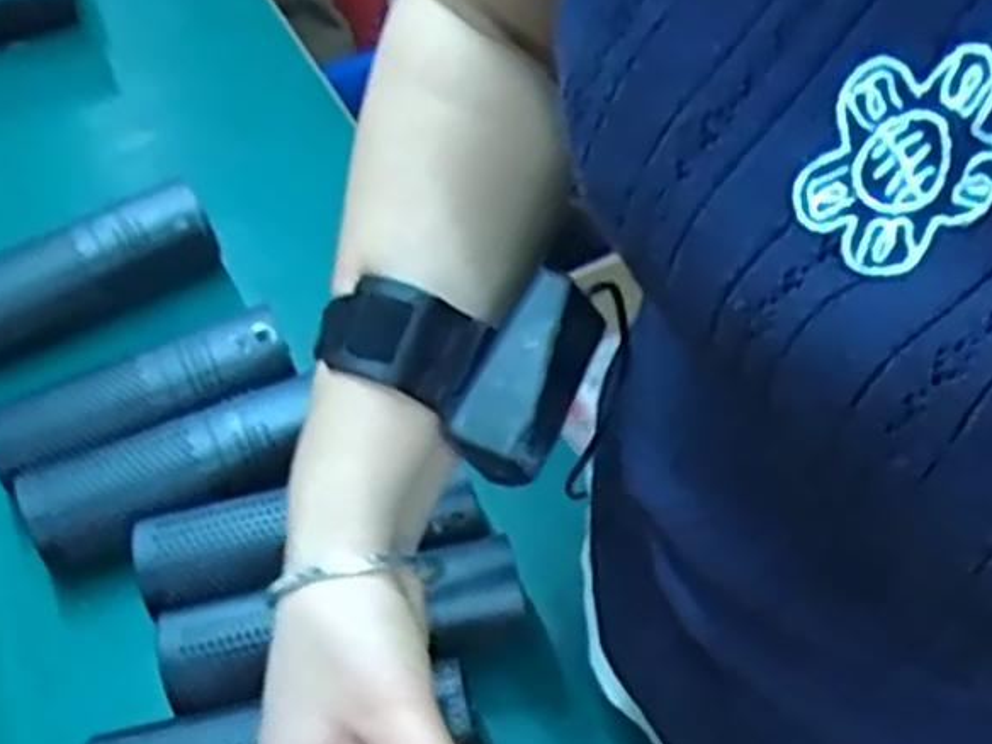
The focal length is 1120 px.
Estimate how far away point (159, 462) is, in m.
0.556
